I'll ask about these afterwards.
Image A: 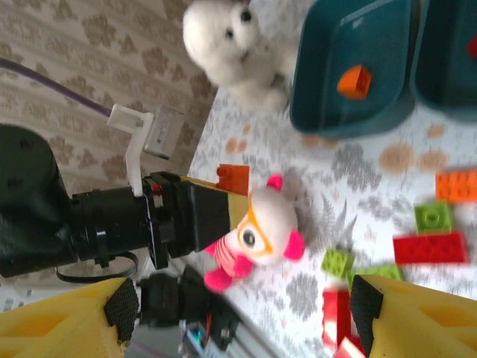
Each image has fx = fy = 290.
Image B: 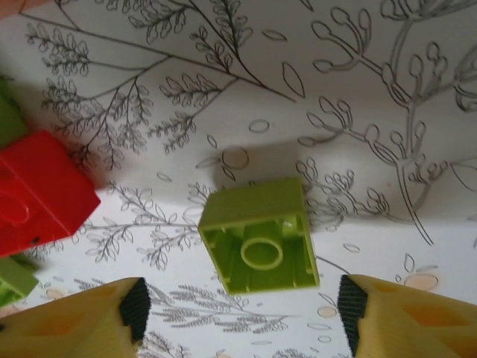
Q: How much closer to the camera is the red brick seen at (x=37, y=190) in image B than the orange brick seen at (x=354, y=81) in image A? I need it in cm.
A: 32 cm.
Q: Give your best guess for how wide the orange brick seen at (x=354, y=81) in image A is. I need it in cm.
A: 4 cm.
